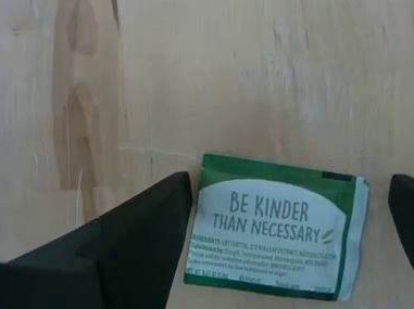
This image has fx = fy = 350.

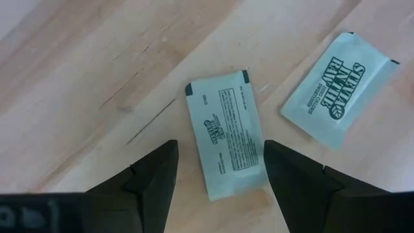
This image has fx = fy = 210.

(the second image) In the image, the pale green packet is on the right.
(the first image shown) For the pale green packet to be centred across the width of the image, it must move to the left.
